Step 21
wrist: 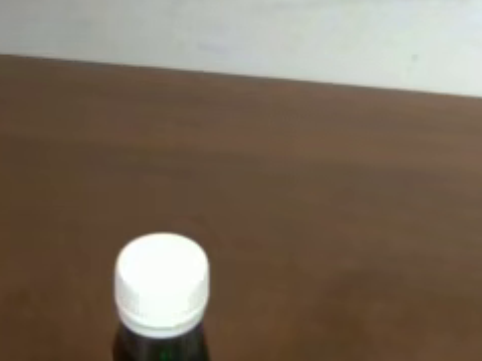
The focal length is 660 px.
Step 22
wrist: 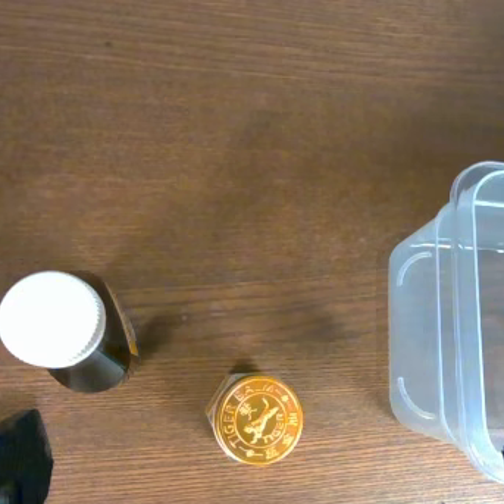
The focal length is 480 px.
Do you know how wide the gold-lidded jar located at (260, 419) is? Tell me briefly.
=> Approximately 1.6 inches.
